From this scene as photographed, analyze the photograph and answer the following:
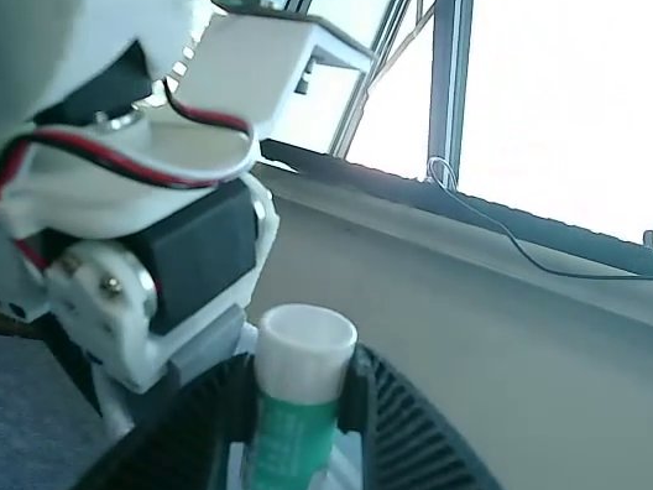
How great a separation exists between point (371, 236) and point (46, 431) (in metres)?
0.346

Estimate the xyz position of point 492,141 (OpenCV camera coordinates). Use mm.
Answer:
(244, -152, 825)

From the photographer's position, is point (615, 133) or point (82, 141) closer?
point (82, 141)

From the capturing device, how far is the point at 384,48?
0.895 metres

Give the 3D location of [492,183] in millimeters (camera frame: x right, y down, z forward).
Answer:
(243, -89, 819)

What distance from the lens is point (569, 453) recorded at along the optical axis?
0.428 m

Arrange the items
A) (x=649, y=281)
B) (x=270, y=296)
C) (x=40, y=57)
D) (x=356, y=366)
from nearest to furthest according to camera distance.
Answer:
(x=40, y=57), (x=356, y=366), (x=649, y=281), (x=270, y=296)

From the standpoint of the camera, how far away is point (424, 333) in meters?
0.530

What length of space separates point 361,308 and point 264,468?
0.466m

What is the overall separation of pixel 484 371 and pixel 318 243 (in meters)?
0.243

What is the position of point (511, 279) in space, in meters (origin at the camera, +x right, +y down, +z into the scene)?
(0.160, 0.029, 0.481)

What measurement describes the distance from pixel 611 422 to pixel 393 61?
66.3 centimetres

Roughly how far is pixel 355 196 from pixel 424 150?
31.9cm

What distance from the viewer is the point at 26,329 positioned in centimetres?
61.3

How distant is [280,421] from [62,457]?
1.127 feet

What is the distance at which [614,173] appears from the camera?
710 mm

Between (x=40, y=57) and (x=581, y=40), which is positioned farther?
(x=581, y=40)

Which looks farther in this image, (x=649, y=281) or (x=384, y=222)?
(x=384, y=222)

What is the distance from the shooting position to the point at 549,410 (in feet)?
1.458

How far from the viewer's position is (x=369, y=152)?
901 mm

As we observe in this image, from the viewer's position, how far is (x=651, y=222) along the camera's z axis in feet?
2.219

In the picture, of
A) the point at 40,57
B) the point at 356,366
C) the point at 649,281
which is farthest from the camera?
the point at 649,281

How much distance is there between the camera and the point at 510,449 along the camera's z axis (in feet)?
1.499
